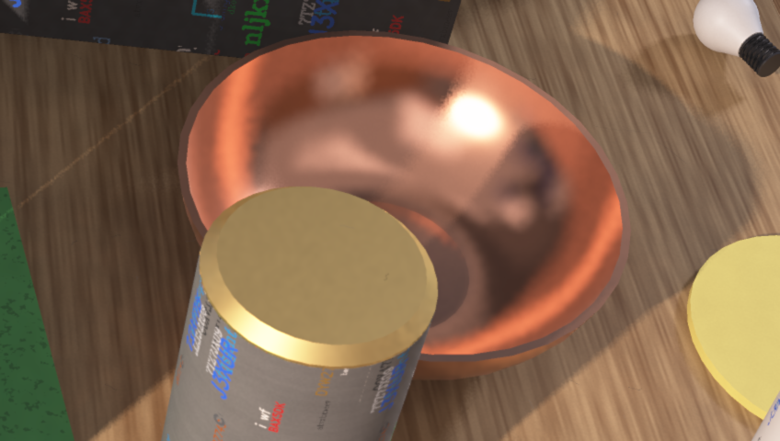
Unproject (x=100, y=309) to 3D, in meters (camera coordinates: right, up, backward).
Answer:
(-0.099, -0.030, -0.644)

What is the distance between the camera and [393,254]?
519 millimetres

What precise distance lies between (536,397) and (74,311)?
16.2cm

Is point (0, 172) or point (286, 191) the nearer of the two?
point (286, 191)

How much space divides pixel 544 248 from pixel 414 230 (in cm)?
4.9

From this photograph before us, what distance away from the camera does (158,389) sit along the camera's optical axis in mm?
625

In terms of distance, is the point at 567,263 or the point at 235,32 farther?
the point at 235,32

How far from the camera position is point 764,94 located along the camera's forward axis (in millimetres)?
805

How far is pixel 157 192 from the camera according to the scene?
688 mm

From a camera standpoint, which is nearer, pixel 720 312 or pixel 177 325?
pixel 177 325

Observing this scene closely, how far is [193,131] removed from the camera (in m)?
0.650

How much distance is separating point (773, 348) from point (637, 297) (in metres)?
0.053

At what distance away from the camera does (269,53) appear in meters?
0.684

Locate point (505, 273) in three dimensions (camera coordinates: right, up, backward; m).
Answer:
(0.042, -0.019, -0.688)

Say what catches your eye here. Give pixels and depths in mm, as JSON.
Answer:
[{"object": "bulb", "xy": [736, 33], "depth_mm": 798}]

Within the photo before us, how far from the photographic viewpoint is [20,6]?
72.0 cm

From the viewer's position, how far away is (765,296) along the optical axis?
712 millimetres

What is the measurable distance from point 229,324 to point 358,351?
0.113 ft
